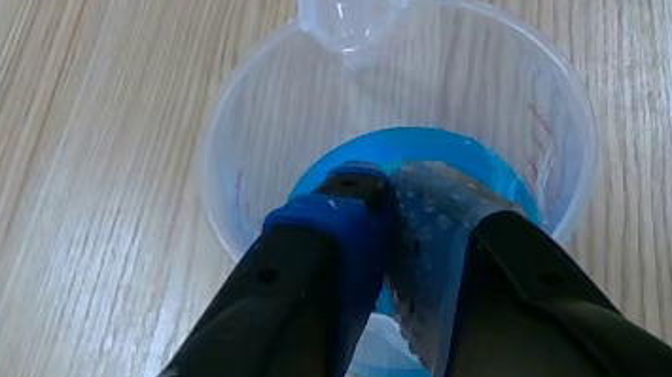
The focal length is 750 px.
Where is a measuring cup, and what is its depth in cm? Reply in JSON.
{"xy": [389, 72], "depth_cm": 20.4}
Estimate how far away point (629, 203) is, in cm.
24.7
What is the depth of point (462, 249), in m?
0.101
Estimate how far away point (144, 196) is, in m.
0.283
